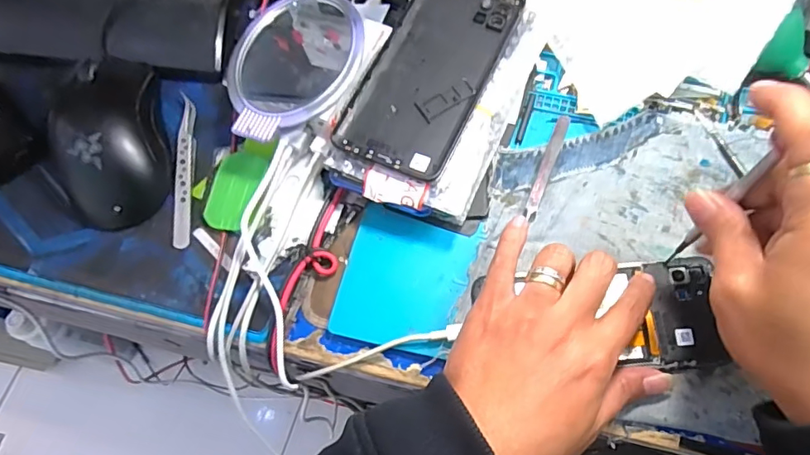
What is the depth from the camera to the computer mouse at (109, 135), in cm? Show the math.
Opposite edges: (110, 60), (109, 231)
Real span parallel to the image plane ≈ 11.7 cm
Span in pixels = sqrt((110 - 109)^2 + (231 - 60)^2) = 171 px
Focal length ≈ 510 px
Depth = focal length * real span / span in pixels = 510 * 11.7 / 171 = 34.9 cm
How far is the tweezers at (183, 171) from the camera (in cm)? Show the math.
Opposite edges: (188, 97), (179, 249)
Real span parallel to the image plane ≈ 10.7 cm
Span in pixels = sqrt((188 - 179)^2 + (249 - 97)^2) = 152 px
Depth = focal length * real span / span in pixels = 510 * 10.7 / 152 = 35.9 cm
